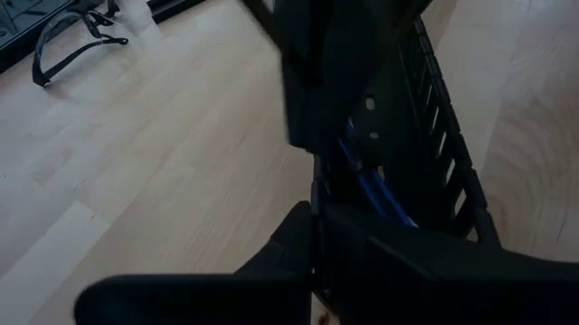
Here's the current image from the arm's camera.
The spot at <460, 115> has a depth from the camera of 0.154 metres.
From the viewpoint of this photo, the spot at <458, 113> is 0.155 metres away.
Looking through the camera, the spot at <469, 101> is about 0.158 metres away.
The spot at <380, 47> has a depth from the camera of 0.071 metres.
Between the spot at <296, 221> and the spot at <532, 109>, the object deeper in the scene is the spot at <532, 109>.
